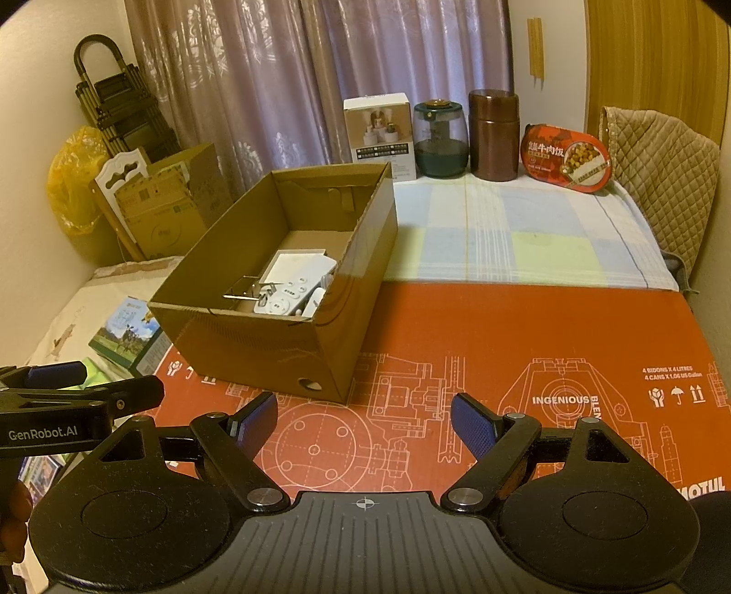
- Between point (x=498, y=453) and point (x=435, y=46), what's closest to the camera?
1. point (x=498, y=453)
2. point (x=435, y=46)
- 1. point (x=498, y=453)
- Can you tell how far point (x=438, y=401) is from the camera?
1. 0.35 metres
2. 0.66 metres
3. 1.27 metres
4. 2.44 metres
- 1. 0.35 metres
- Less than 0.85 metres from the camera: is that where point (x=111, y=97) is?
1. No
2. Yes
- 1. No
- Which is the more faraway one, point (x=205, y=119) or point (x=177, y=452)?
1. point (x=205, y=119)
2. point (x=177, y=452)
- 1. point (x=205, y=119)
